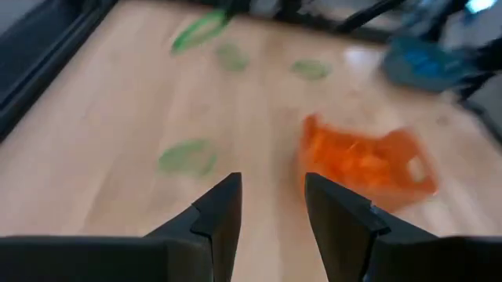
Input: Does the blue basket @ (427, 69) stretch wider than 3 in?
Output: yes
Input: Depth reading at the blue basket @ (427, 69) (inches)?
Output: 20.5
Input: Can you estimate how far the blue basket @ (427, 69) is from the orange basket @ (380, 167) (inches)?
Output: 13.3
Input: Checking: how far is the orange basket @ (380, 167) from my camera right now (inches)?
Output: 12.7
